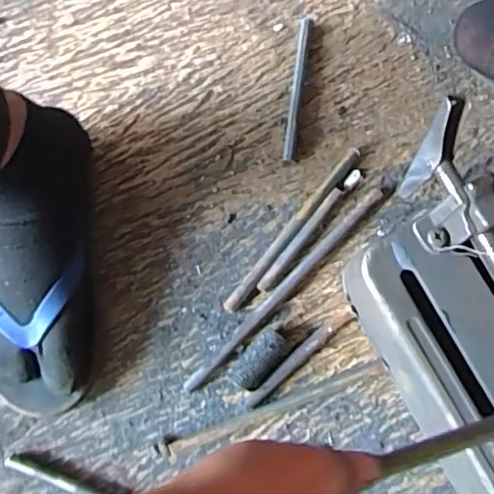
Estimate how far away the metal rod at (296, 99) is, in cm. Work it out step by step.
Edge pixels: (306, 17), (287, 163)
True span ≈ 14.5 cm
Span in the image = sqrt((306 - 287)^2 + (163 - 17)^2) = 147 px
Focal length ≈ 560 px
Depth = focal length * true span / span in the image = 560 * 14.5 / 147 = 55.2 cm
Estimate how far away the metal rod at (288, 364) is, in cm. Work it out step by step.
Edge pixels: (247, 406), (332, 326)
True span ≈ 10.2 cm
Span in the image = sqrt((332 - 247)^2 + (406 - 326)^2) = 117 px
Depth = focal length * true span / span in the image = 560 * 10.2 / 117 = 48.8 cm
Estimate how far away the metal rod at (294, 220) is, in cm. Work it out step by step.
Edge pixels: (358, 148), (227, 311)
True span ≈ 19.3 cm
Span in the image = sqrt((358 - 227)^2 + (311 - 148)^2) = 209 px
Depth = focal length * true span / span in the image = 560 * 19.3 / 209 = 51.7 cm
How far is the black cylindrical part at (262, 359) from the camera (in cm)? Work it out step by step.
Edge pixels: (282, 334), (235, 386)
True span ≈ 6.1 cm
Span in the image = sqrt((282 - 235)^2 + (386 - 334)^2) = 70 px
Depth = focal length * true span / span in the image = 560 * 6.1 / 70 = 48.8 cm
